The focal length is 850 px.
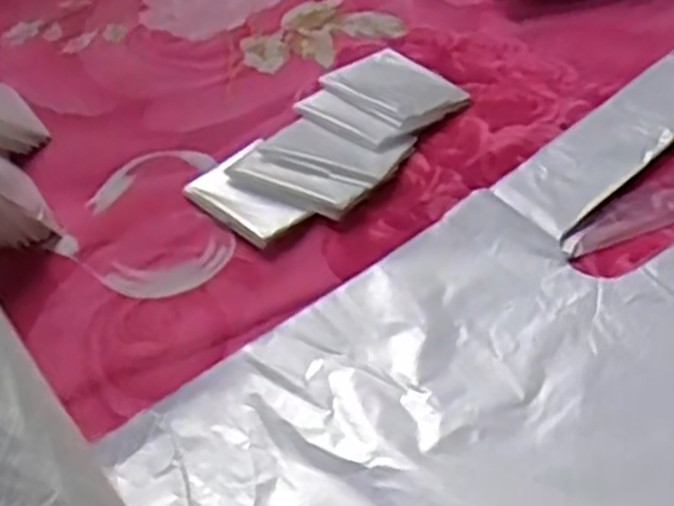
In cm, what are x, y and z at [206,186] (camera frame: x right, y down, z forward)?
(-7.9, -4.0, 51.4)

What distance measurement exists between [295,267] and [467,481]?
0.157 metres

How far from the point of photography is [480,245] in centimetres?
45.9

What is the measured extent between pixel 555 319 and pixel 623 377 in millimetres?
45

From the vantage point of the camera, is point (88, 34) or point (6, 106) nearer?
point (6, 106)

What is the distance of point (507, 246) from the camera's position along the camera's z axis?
0.455 metres

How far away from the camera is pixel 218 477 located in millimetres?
380

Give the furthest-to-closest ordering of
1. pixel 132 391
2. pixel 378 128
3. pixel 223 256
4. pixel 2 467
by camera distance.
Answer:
pixel 378 128 → pixel 223 256 → pixel 132 391 → pixel 2 467

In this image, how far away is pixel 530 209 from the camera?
47.8 centimetres

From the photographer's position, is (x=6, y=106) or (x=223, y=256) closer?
(x=223, y=256)

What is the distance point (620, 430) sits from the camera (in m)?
0.376

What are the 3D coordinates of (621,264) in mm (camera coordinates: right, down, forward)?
(151, 6, 448)

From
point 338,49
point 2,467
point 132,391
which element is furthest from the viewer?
point 338,49

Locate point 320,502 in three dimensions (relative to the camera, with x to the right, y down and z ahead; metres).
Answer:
(-0.007, 0.108, 0.365)

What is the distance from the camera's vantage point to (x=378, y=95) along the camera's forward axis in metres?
0.554

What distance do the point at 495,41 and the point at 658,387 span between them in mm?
300

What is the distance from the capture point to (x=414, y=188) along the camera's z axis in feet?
1.651

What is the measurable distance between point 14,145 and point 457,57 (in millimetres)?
309

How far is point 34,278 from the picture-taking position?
0.480 meters

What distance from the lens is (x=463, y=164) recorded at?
513 millimetres

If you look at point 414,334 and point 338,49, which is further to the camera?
point 338,49

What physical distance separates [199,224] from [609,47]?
30.9cm

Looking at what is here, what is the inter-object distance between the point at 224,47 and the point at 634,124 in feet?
0.987
